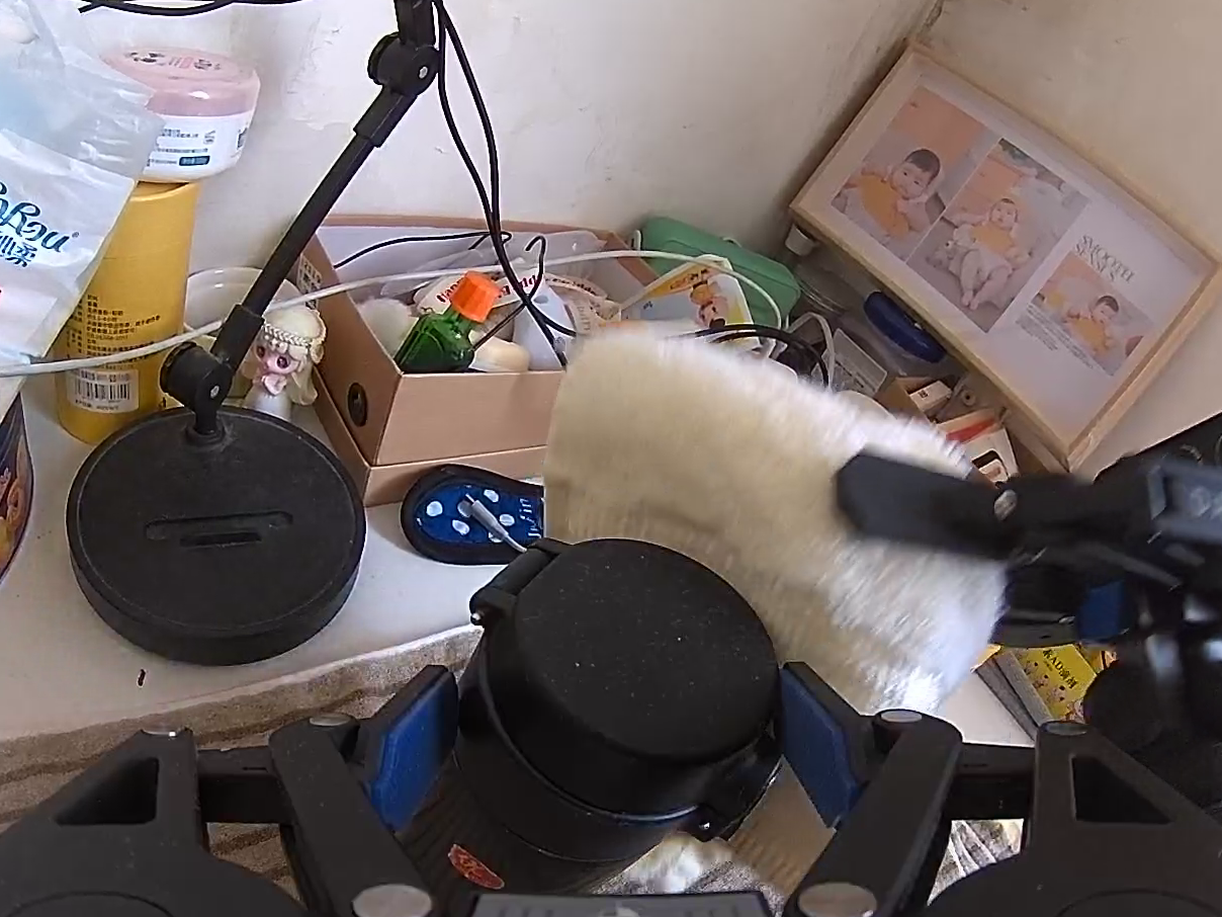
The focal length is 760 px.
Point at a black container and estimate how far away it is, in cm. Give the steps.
Location: (619, 690)
Edges: (460, 719), (773, 713)
Span in the image = √((773 - 460)² + (719 - 713)²) = 313 px
Real span ≈ 5.6 cm
Distance from the camera = focal length × real span / span in the image = 760 × 5.6 / 313 = 13.6 cm
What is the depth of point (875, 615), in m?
0.154
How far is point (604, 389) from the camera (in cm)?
18.6
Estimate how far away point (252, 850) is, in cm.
25.3
